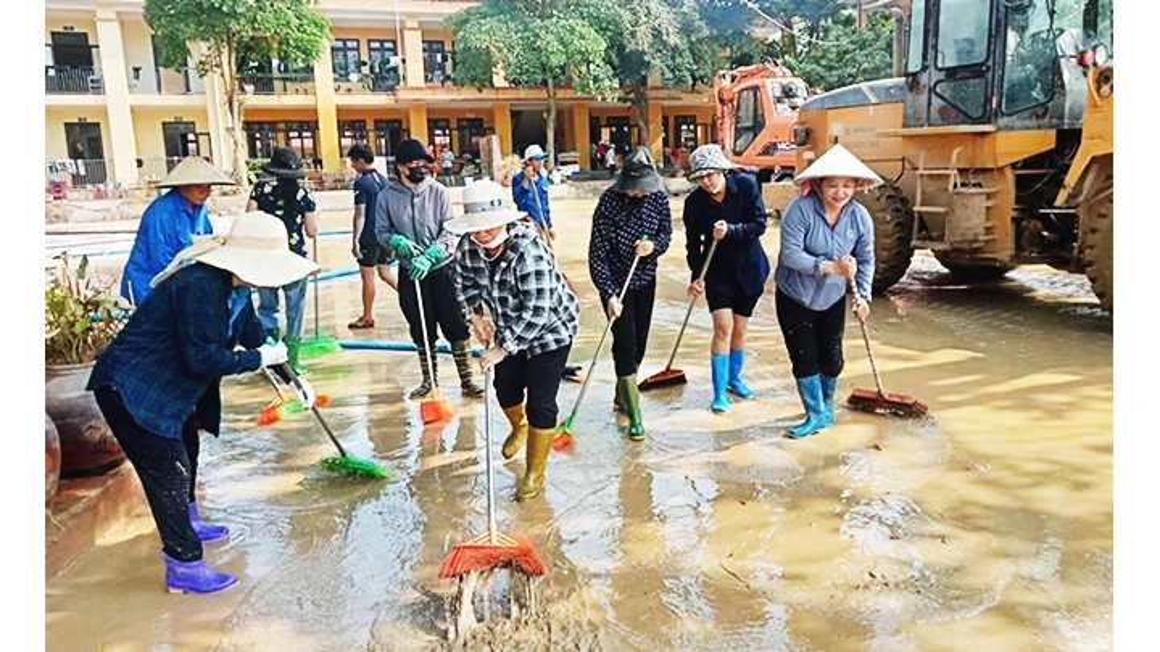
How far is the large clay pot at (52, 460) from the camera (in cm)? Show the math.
Endpoints: (48, 414), (48, 505)
Physical span ≈ 38.0 cm
Apparent span = 505 - 414 = 91 px
Focal length ≈ 880 px
Distance from the camera = focal length * physical span / apparent span = 880 * 38.0 / 91 = 367.5 cm
